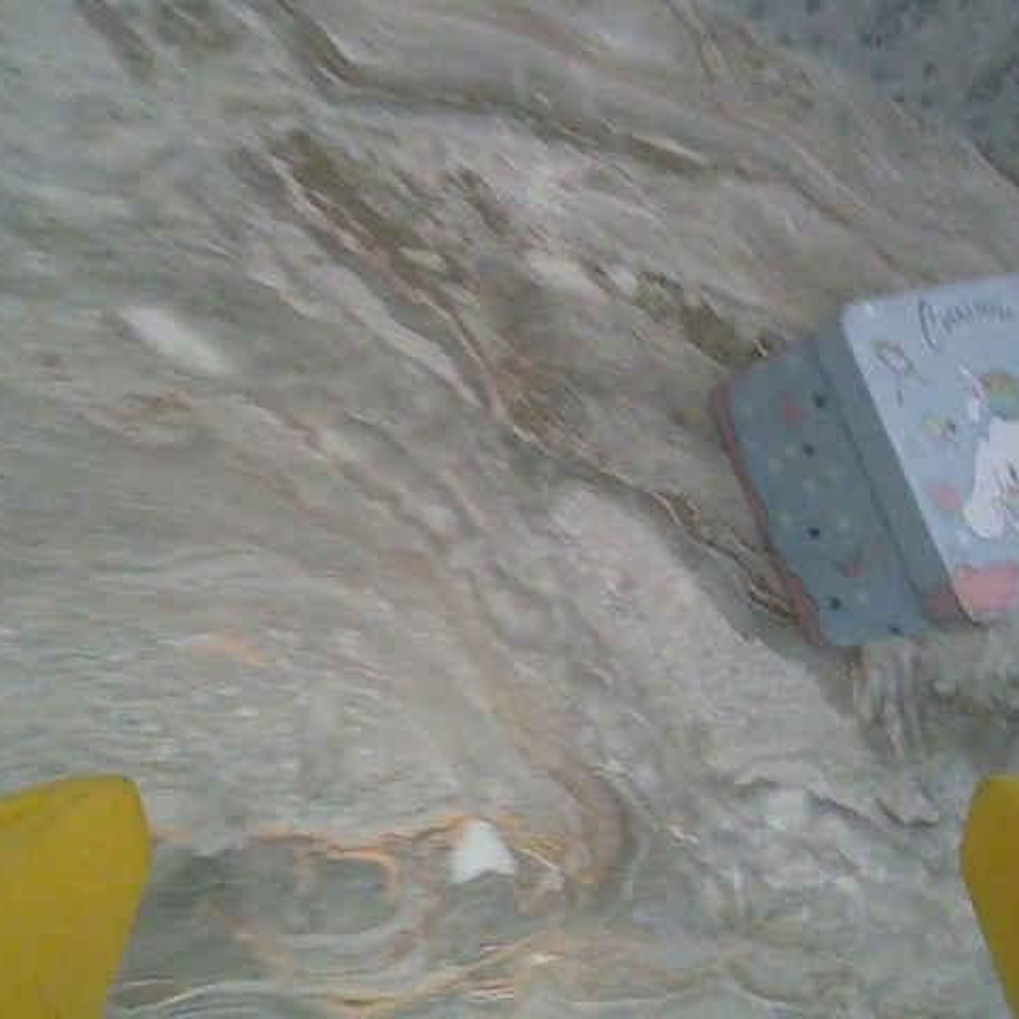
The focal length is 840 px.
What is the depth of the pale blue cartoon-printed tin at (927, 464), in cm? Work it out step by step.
Actual span ~ 12.5 cm
Edges: (858, 302), (994, 618)
Span in pixels = sqrt((994 - 858)**2 + (618 - 302)**2) = 344 px
Depth = focal length * actual span / span in pixels = 840 * 12.5 / 344 = 30.5 cm
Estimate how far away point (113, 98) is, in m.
0.259
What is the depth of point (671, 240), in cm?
38.2
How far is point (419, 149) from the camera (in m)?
0.318
